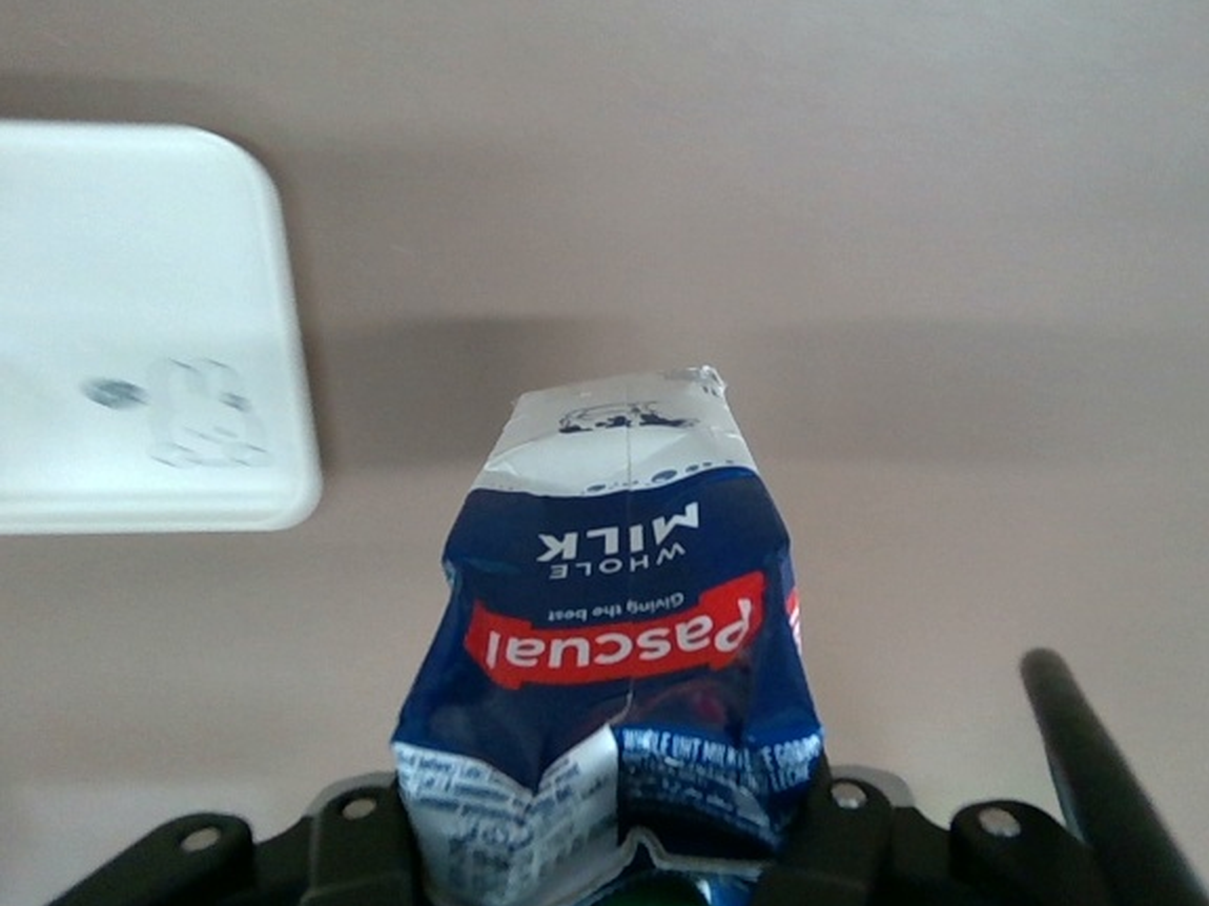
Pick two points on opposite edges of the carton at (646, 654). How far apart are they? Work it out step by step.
Physical span: about 6.1 cm
Opposite edges: (409, 697), (799, 628)
Apparent span = sqrt((799 - 409)^2 + (697 - 628)^2) = 396 px
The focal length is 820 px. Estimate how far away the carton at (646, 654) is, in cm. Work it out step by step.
Distance = focal length * physical span / apparent span = 820 * 6.1 / 396 = 12.6 cm
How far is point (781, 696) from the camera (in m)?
0.118
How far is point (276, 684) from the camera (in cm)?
52.7
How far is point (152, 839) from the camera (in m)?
0.106
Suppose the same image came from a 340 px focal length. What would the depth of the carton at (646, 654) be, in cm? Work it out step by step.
Distance = focal length * physical span / apparent span = 340 * 6.1 / 396 = 5.2 cm
